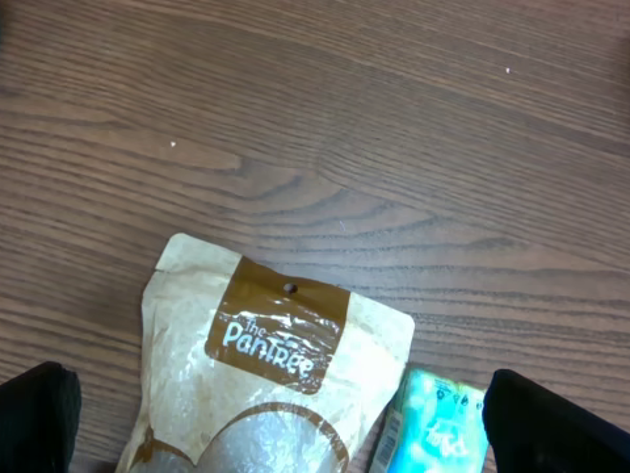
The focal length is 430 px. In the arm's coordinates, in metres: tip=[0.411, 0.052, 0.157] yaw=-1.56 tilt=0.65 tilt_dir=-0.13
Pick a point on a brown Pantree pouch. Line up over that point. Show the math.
Brown Pantree pouch: at (274, 352)
Going straight down, the gripper lands at: (250, 346)
Error right in the image ≈ 0.014 m
Error up in the image ≈ -0.003 m
Image right, in the arm's axes = (cos(yaw), sin(yaw)) = (cos(-1.56), sin(-1.56)) = (0.011, -1.000)
Image up, in the arm's axes = (-sin(yaw), cos(yaw)) = (1.000, 0.011)
Move = error right * image right + error up * image up = 0.014 * (0.011, -1.000) + (-0.003) * (1.000, 0.011) = (-0.003, -0.014) m
Target = tip + move = (0.411, 0.052) + (-0.003, -0.014) = (0.408, 0.038) m
Distance to move = sqrt((-0.003)^2 + (-0.014)^2) = 0.014 m
Lined up to begin with (within 0.02 m)? 0.014 < 0.02, so yes
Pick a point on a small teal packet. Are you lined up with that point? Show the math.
Small teal packet: at (432, 440)
Going straight down, the gripper lands at: (250, 346)
Error right in the image ≈ 0.099 m
Error up in the image ≈ -0.050 m
Image right, in the arm's axes = (cos(yaw), sin(yaw)) = (cos(-1.56), sin(-1.56)) = (0.011, -1.000)
Image up, in the arm's axes = (-sin(yaw), cos(yaw)) = (1.000, 0.011)
Move = error right * image right + error up * image up = 0.099 * (0.011, -1.000) + (-0.050) * (1.000, 0.011) = (-0.049, -0.100) m
Target = tip + move = (0.411, 0.052) + (-0.049, -0.100) = (0.362, -0.048) m
Distance to move = sqrt((-0.049)^2 + (-0.100)^2) = 0.111 m
Lined up (within 0.02 m)? 0.111 >= 0.02, so no
